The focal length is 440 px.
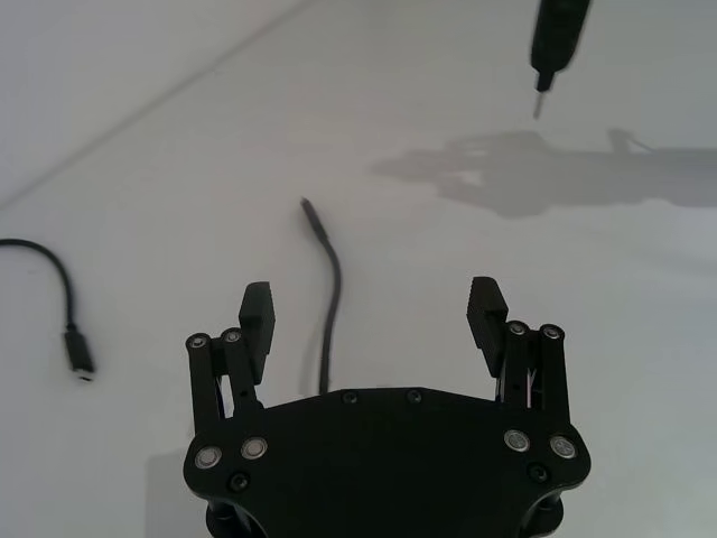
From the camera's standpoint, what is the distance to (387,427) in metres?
0.105

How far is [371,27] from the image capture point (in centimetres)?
51.7

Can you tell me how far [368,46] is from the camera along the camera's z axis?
48.5cm

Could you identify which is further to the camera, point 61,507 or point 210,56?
point 210,56

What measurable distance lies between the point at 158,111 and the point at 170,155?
96 mm

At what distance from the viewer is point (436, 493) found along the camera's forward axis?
9.0cm

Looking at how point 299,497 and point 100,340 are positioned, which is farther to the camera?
point 100,340

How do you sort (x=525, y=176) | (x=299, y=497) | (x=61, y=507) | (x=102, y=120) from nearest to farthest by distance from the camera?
(x=299, y=497) < (x=61, y=507) < (x=525, y=176) < (x=102, y=120)

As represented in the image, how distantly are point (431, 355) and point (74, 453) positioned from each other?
0.204 metres

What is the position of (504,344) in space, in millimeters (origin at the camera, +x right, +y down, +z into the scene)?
(49, 25, 146)

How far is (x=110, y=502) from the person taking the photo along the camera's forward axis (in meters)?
0.223

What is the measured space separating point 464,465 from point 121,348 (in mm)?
248

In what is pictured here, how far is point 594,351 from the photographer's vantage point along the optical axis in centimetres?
22.7

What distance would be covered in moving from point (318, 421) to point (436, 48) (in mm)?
451

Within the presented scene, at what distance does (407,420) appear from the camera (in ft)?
0.351

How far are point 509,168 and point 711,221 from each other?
0.417 ft

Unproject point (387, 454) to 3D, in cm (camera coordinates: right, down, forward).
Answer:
(0.7, 4.1, 9.9)

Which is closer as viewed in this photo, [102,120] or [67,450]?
[67,450]

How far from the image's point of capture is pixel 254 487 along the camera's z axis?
9.3cm

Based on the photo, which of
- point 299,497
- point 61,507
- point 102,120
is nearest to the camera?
point 299,497

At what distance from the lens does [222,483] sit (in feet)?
0.308

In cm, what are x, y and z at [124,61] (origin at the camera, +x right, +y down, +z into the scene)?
(-23.9, -21.6, 44.9)

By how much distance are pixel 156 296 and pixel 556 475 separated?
0.270 meters
